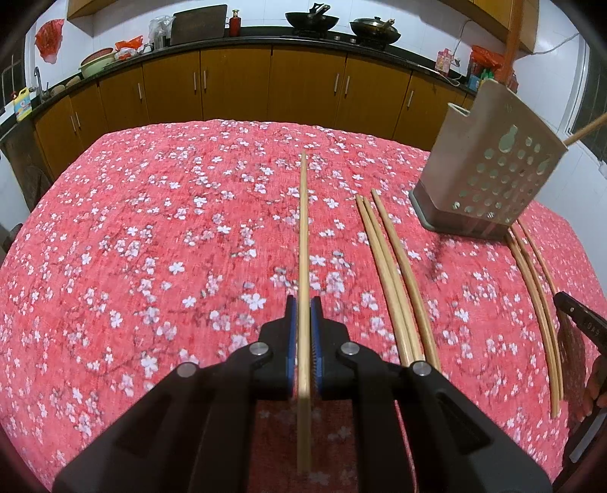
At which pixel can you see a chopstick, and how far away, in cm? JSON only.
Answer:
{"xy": [303, 242], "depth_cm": 15.0}

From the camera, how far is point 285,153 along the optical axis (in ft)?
0.781

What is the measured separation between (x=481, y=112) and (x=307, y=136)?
0.683 ft

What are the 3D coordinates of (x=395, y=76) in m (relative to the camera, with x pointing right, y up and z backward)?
(0.508, 0.934, -0.948)

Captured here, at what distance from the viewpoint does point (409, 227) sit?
0.619 ft

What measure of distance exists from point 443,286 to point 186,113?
1.460m

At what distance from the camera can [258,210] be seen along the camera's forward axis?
0.583ft

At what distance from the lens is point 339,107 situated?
44.26 inches

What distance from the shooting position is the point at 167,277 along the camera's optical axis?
13.1cm

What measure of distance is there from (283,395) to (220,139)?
0.893 ft

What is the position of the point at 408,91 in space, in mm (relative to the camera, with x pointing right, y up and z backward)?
(604, 885, -1009)

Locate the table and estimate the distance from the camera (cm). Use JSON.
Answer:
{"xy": [132, 212], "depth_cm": 16.2}

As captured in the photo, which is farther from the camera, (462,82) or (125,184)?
(462,82)

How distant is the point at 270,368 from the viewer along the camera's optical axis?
7.0cm

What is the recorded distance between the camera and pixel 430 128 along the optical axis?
1.179 metres

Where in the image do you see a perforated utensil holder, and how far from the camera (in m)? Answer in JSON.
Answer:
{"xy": [489, 166], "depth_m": 0.132}

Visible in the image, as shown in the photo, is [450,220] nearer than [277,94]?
Yes

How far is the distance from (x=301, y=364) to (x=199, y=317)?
0.064 metres

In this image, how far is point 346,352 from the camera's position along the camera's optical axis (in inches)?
2.94

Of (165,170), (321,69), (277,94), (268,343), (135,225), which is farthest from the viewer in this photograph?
(277,94)
